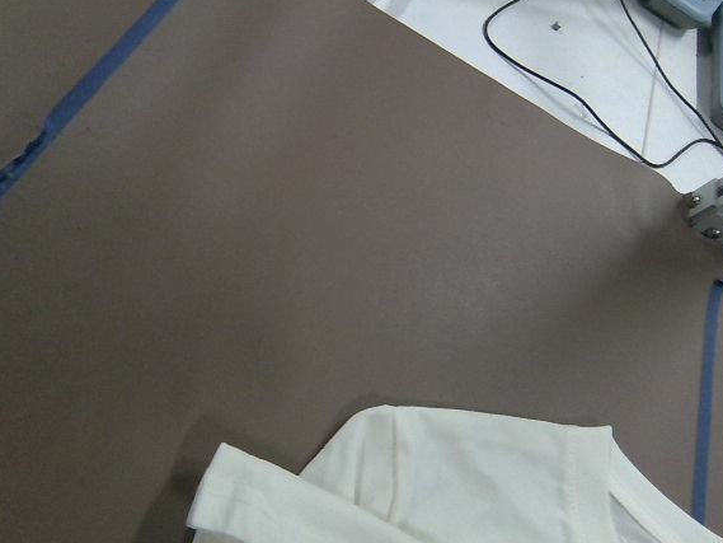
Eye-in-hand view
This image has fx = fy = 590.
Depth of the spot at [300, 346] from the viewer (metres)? Somewhere near 0.284 m.
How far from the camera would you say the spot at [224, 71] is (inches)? It's about 13.2 in away.
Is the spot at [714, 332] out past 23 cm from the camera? Yes
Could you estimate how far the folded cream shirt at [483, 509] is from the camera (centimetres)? Around 28.2 cm.
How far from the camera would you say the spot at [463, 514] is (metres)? 0.277 m from the camera.
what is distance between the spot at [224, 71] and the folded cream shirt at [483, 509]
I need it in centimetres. Around 27.0 cm.
